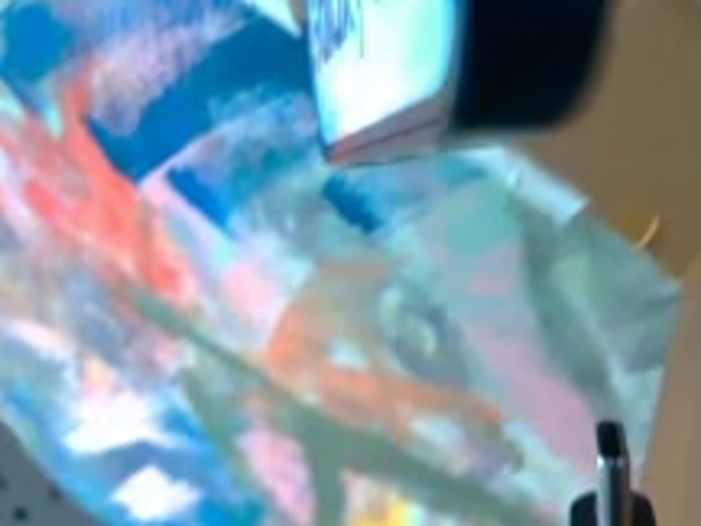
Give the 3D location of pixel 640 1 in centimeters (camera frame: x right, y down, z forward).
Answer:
(21.3, -19.2, 76.6)

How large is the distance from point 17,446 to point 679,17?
550 millimetres

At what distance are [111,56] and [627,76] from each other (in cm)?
44.7

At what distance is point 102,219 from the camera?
112.4 centimetres

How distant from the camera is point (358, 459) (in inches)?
48.07

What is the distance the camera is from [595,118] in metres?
0.839

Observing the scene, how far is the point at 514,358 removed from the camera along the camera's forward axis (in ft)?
3.374

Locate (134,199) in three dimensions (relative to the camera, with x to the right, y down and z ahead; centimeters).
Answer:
(-19.6, -5.7, 108.9)

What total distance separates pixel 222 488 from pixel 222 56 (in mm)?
617

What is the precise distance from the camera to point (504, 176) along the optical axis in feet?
2.969

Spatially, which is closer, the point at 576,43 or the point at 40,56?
the point at 576,43

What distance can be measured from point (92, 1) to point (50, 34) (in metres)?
0.063

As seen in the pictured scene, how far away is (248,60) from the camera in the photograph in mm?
934

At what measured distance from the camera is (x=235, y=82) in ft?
3.131

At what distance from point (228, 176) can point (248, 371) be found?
0.849ft

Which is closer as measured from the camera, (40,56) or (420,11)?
(420,11)

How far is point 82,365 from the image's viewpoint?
129.6cm

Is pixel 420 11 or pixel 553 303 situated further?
pixel 553 303

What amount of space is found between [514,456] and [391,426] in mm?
141

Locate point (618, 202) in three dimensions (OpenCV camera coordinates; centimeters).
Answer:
(22.6, -5.2, 87.6)

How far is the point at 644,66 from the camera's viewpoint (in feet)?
2.607
